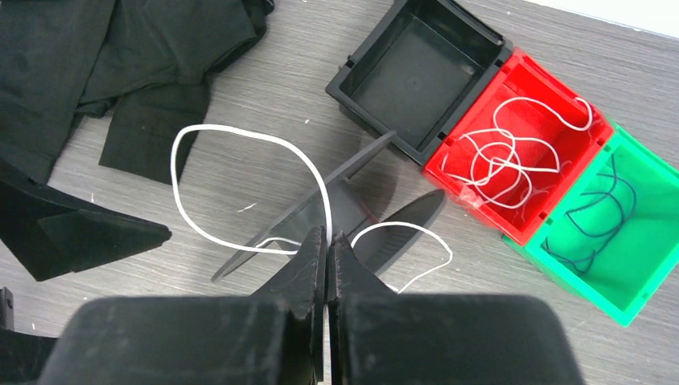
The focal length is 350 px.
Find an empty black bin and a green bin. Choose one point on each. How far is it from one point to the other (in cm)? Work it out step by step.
Empty black bin: at (377, 48), depth ≈ 36.3 cm
Green bin: at (648, 176), depth ≈ 36.9 cm
Gap across the image ≈ 32.2 cm
Depth gap = 36.9 - 36.3 = 0.6 cm
Total distance = √(gap across the image² + depth gap²) = √(32.2² + 0.6²) = 32.2 cm
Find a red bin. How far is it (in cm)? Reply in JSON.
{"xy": [561, 88], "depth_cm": 36.8}
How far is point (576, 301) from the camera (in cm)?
40.1
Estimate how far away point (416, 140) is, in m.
0.405
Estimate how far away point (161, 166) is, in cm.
40.2
